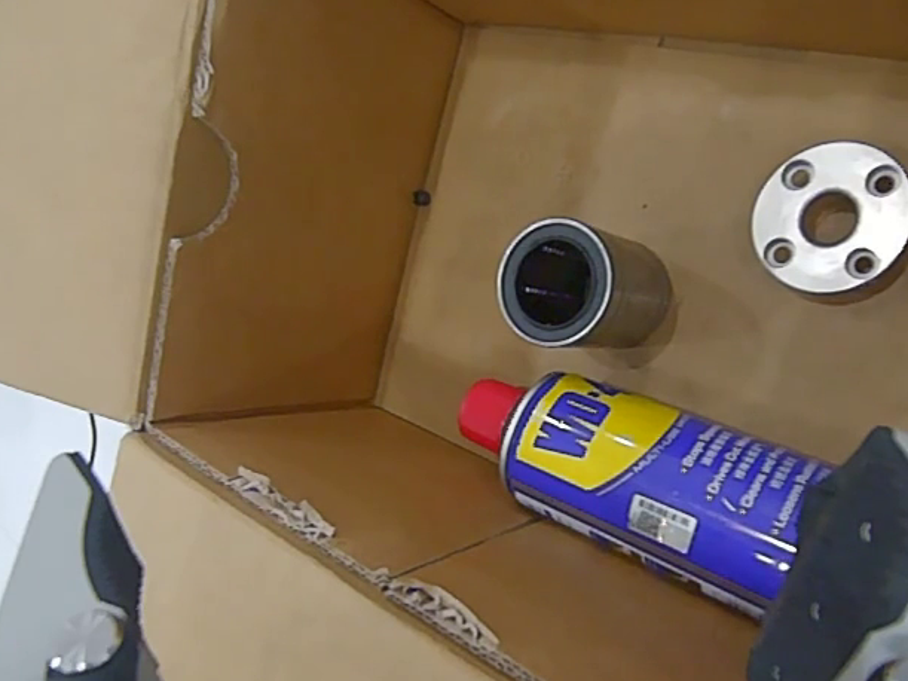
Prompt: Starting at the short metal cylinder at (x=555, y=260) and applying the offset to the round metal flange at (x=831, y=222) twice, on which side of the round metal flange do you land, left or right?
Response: Right

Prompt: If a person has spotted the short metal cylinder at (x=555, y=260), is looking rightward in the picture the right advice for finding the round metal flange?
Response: Yes

